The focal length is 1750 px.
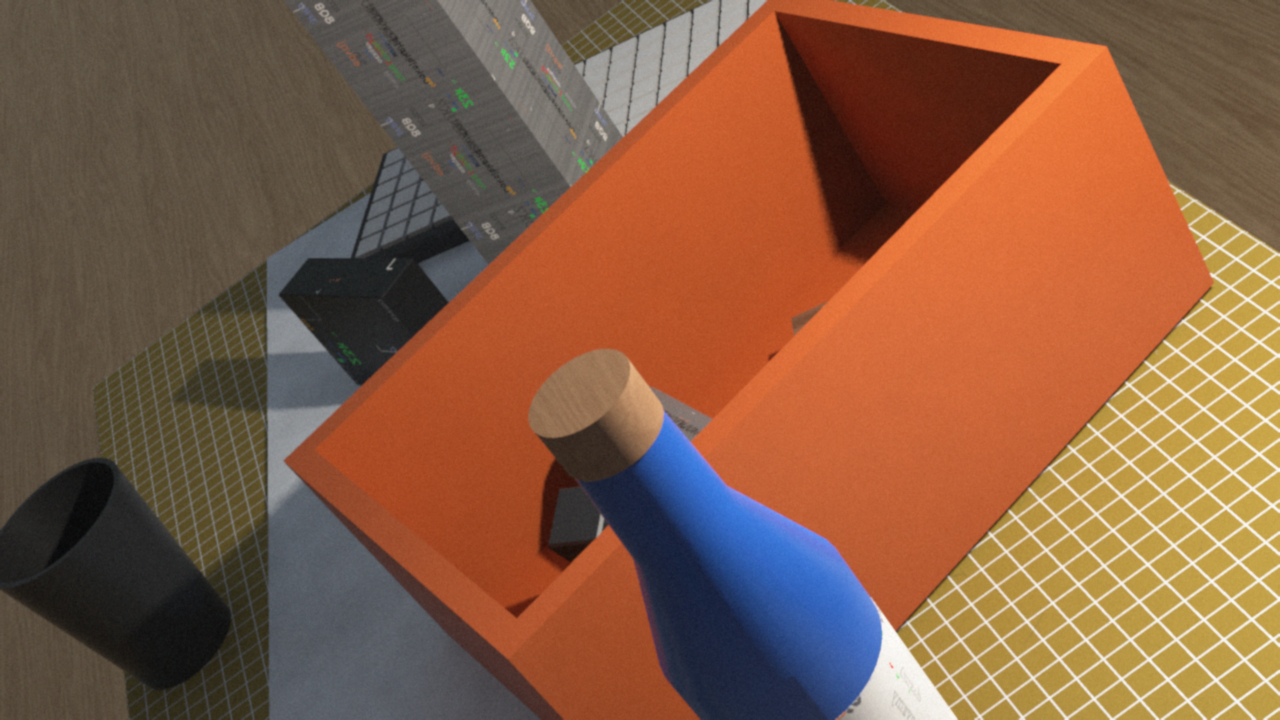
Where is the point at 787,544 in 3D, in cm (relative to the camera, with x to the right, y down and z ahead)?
(4.0, 5.0, 47.1)

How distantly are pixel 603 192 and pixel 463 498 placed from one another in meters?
0.145

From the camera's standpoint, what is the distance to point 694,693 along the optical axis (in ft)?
1.566

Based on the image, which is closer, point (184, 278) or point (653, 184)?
point (653, 184)

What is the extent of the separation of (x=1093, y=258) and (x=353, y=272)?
0.413 metres

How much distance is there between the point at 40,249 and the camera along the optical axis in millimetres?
3320

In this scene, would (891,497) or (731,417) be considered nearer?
(731,417)

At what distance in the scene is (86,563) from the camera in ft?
2.661

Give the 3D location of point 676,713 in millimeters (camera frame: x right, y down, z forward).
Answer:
(13, 121, 600)

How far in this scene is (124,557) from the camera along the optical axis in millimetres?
824

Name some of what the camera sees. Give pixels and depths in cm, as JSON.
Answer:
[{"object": "cup", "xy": [112, 575], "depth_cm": 82.1}]

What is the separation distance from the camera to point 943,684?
2.034ft

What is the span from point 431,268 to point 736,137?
30.8 centimetres

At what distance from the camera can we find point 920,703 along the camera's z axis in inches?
19.78

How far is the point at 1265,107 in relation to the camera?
1.762m

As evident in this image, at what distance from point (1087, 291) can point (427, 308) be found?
370 millimetres

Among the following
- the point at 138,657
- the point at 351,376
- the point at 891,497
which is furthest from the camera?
the point at 351,376

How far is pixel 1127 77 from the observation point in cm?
191.8
